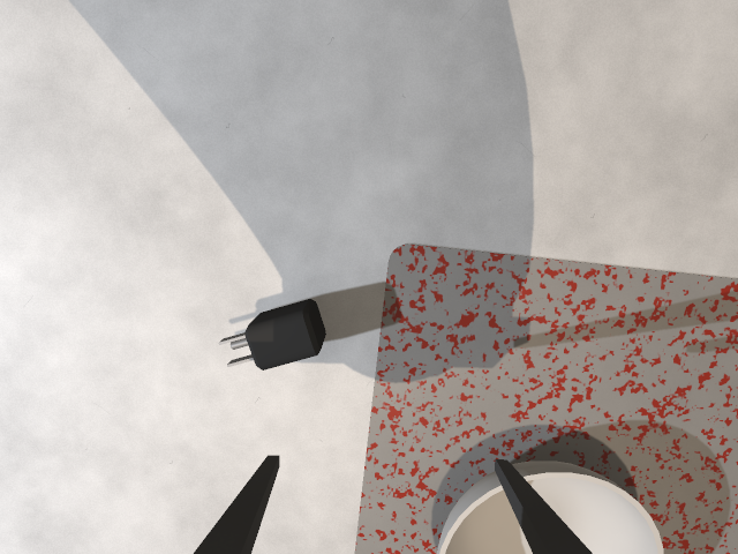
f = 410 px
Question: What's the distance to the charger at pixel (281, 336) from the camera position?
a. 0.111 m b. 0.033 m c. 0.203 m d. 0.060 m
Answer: c

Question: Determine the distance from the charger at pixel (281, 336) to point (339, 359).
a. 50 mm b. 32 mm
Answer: a

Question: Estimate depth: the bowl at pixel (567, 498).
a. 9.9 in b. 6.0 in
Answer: a

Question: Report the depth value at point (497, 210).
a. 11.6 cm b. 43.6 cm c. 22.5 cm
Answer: c

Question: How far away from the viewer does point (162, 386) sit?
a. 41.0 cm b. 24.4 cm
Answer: b

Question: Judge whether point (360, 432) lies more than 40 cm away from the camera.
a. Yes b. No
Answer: b

